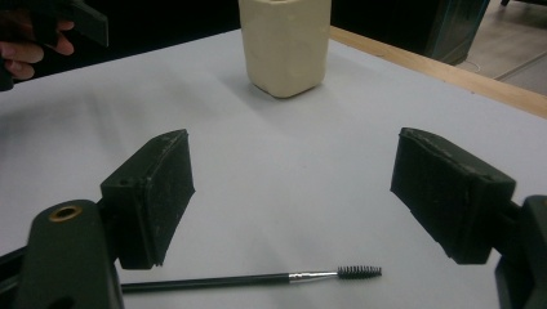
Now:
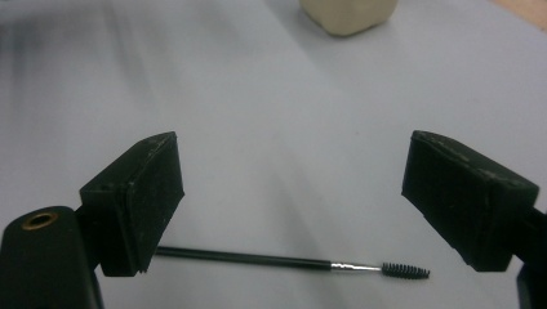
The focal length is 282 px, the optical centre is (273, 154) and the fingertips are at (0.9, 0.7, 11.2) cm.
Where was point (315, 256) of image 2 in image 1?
[278, 270]
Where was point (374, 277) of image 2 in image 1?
[332, 282]
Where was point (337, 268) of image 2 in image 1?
[295, 278]
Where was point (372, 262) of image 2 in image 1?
[328, 268]
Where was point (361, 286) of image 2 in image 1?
[321, 293]
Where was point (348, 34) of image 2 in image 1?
[291, 95]
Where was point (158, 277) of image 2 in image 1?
out of view
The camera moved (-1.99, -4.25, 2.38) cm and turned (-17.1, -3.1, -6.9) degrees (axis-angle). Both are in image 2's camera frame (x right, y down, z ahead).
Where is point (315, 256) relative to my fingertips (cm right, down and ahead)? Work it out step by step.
Same point in image 1: (278, 270)
Lens distortion: small
Corrected for the turn = (278, 270) rotated by (17.1, 3.1, 6.9) degrees = (284, 181)
Parallax in y = 181 - 256 = -75 px
Pixels from centre = 181 - 154 = 27 px
Depth = (focal length * move down - pixels from centre * move ahead) / parallax = (282 * (-4.25) - 27 * 2.38) / (-75) = (-1198.5 - 64.26) / (-75) = -1262.76 / (-75) = 16.8 cm
Right of the camera ≈ 2.6 cm
Down from the camera ≈ 6.2 cm
From the fingertips = (right, down, depth) - fingertips = (2.6, 6.2, 16.8) - (0.9, 0.7, 11.2) = (1.7, 5.5, 5.6) cm
Between the fingers? no
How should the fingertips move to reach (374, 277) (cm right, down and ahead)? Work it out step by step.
Same point in image 1: (332, 282)
Lens distortion: small
Corrected for the turn = (332, 282) rotated by (17.1, 3.1, 6.9) degrees = (333, 198)
Parallax in y = 198 - 277 = -79 px
Pixels from centre = 198 - 154 = 44 px
Depth = (focal length * move down - pixels from centre * move ahead) / parallax = (282 * (-4.25) - 44 * 2.38) / (-79) = (-1198.5 - 104.72) / (-79) = -1303.22 / (-79) = 16.5 cm
Right of the camera = (x - centre x) * depth / focal length = (374 - 273) * 16.5 / 282 = 5.9 cm
Down from the camera = (y - centre y) * depth / focal length = (277 - 154) * 16.5 / 282 = 7.2 cm
From the fingertips = (right, down, depth) - fingertips = (5.9, 7.2, 16.5) - (0.9, 0.7, 11.2) = (5.0, 6.5, 5.3) cm
Between the fingers? no
